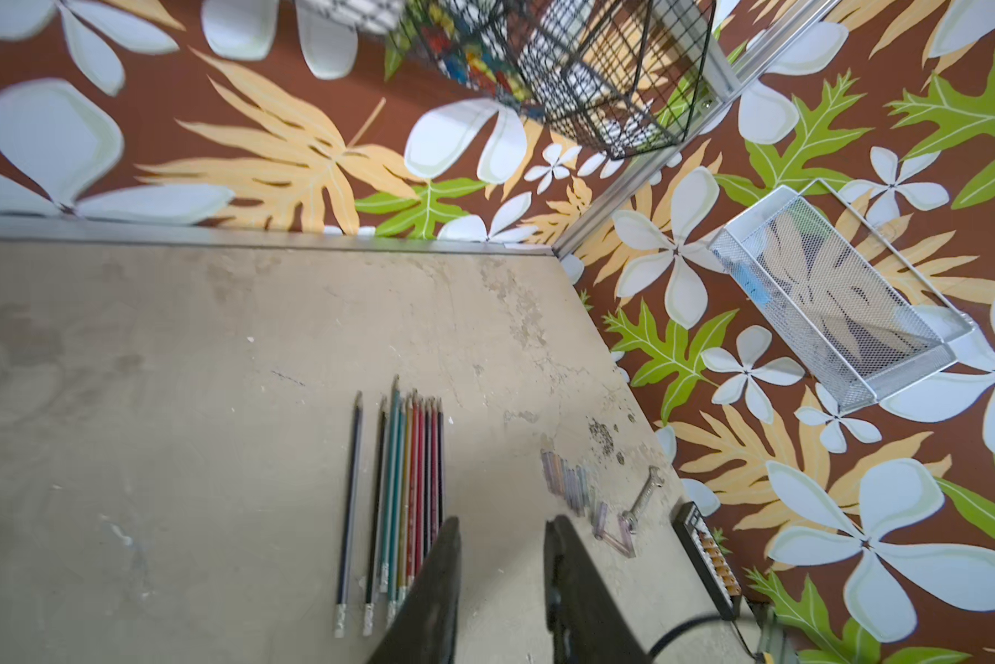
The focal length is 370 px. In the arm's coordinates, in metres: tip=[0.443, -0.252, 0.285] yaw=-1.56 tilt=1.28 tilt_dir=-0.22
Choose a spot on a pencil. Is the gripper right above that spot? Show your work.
Pencil: pixel (381, 430)
Where the gripper would land: (269, 631)
Error right in the image ~ 0.044 m
Error up in the image ~ 0.153 m
Image right, in the arm's axes = (cos(yaw), sin(yaw)) = (cos(-1.56), sin(-1.56)) = (0.011, -1.000)
Image up, in the arm's axes = (-sin(yaw), cos(yaw)) = (1.000, 0.011)
Move = error right * image right + error up * image up = 0.044 * (0.011, -1.000) + 0.153 * (1.000, 0.011) = (0.153, -0.042) m
New position = tip + move = (0.443, -0.252) + (0.153, -0.042) = (0.596, -0.294) m
Length of the move = sqrt(0.153**2 + (-0.042)**2) = 0.159 m
Lined up (within 0.02 m)? 0.159 >= 0.02, so no
